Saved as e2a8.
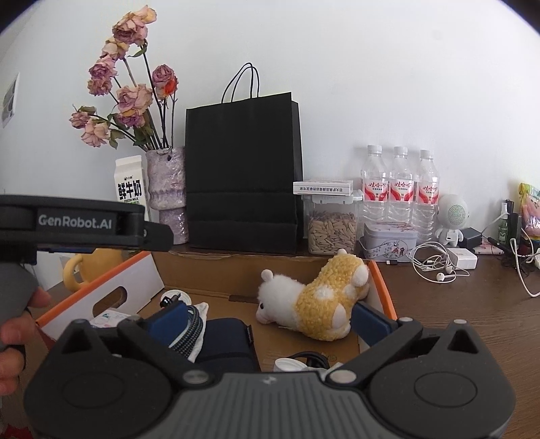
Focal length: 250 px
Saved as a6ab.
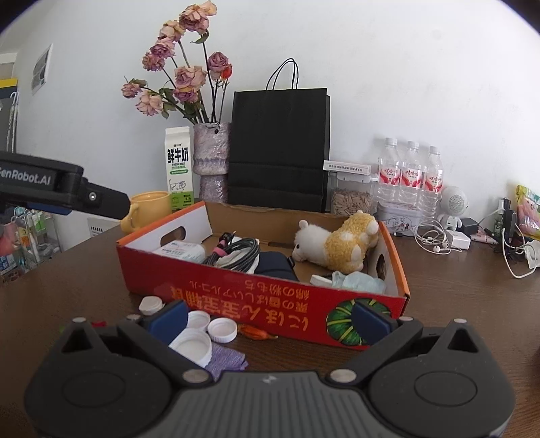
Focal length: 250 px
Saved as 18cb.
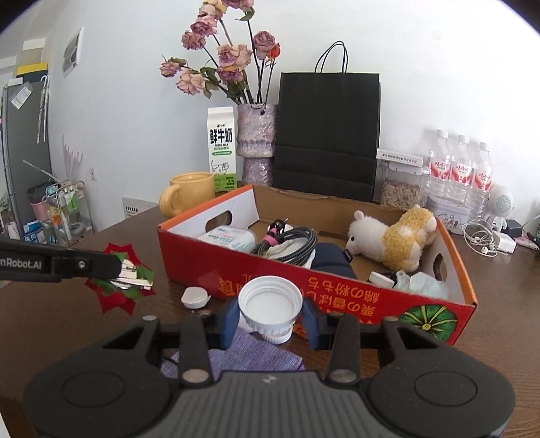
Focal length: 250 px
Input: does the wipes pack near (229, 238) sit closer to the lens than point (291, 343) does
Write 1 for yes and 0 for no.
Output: 0
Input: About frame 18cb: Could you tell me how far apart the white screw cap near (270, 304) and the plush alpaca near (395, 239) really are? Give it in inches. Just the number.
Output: 8.7
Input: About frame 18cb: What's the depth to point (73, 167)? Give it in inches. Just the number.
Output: 56.4
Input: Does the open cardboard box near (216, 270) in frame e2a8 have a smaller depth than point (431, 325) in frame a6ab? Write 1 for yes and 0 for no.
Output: 0
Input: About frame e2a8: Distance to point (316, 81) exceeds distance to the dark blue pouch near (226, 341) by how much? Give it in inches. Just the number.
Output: 10.4
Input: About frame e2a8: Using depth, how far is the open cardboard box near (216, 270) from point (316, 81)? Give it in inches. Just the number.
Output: 18.7
